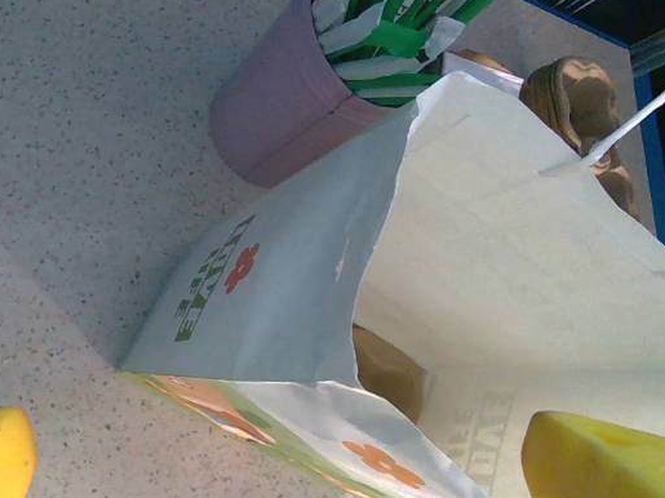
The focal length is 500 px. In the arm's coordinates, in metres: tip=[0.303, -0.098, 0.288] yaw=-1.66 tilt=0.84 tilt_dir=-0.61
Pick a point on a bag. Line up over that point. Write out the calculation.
Bag: pixel (283, 318)
Where the gripper would land: (79, 388)
Gap right in the image ≈ 0.032 m
Gap up in the image ≈ 0.028 m
Image right, in the arm's axes = (cos(yaw), sin(yaw)) = (cos(-1.66), sin(-1.66)) = (-0.089, -0.996)
Image up, in the arm's axes = (-sin(yaw), cos(yaw)) = (0.996, -0.089)
Move = gap right × image right + gap up × image up = 0.032 × (-0.089, -0.996) + 0.028 × (0.996, -0.089) = (0.025, -0.034) m
Target = tip + move = (0.303, -0.098) + (0.025, -0.034) = (0.328, -0.132) m
Length of the move = √(0.025² + (-0.034)²) = 0.042 m
Lined up to begin with (within 0.02 m)? 0.042 ≥ 0.02, so no
